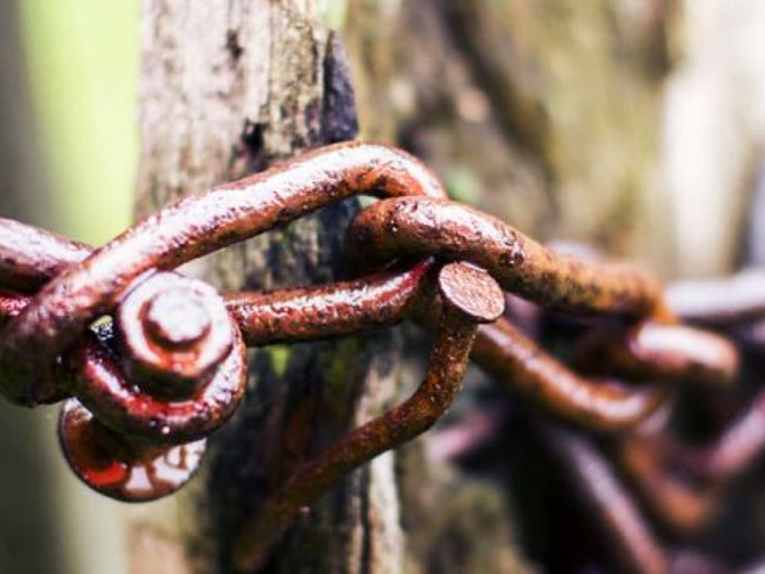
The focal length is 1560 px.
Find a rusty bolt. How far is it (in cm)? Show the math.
Position in the image: (172, 334)
Edges: (166, 396), (177, 275)
Apparent span = √((177 − 166)² + (396 − 275)²) = 121 px
True span ≈ 1.5 cm
Depth = focal length × true span / apparent span = 1560 × 1.5 / 121 = 19.3 cm
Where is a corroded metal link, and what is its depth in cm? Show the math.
Position in the image: (502, 255)
Edges: (359, 214), (662, 306)
Apparent span = √((662 − 359)² + (306 − 214)²) = 317 px
True span ≈ 4.3 cm
Depth = focal length × true span / apparent span = 1560 × 4.3 / 317 = 21.2 cm
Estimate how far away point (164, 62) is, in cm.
23.9
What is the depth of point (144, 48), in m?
0.24
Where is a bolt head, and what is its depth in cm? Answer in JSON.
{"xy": [177, 319], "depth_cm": 18.8}
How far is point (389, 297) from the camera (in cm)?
20.7
